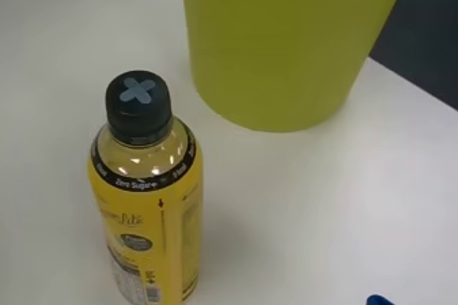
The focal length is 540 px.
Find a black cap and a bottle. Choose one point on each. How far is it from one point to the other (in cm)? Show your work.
Black cap: at (135, 108), depth ≈ 24.0 cm
Bottle: at (146, 177), depth ≈ 26.3 cm
Gap in the image plane ≈ 3.2 cm
Depth gap = 26.3 - 24.0 = 2.3 cm
Straight-line distance = sqrt(gap in the image plane^2 + depth gap^2) = sqrt(3.2^2 + 2.3^2) = 3.9 cm
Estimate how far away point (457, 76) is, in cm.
151.3
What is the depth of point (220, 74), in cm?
45.4
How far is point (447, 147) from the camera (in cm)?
47.4
